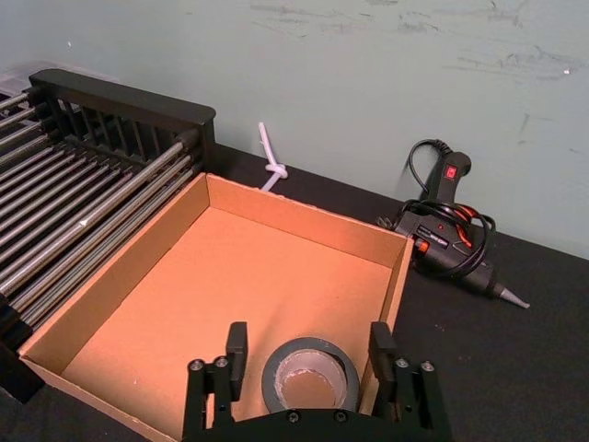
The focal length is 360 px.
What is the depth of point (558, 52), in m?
0.264
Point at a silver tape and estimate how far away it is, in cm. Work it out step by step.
Position in the image: (310, 347)
Edge pixels: (262, 375), (357, 373)
Size in the image = √((357 − 262)² + (375 − 373)²) = 95 px
Physical size ≈ 5.7 cm
Depth = focal length × physical size ÷ size in the image = 360 × 5.7 ÷ 95 = 21.6 cm
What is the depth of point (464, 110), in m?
0.315
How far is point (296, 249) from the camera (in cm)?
33.0
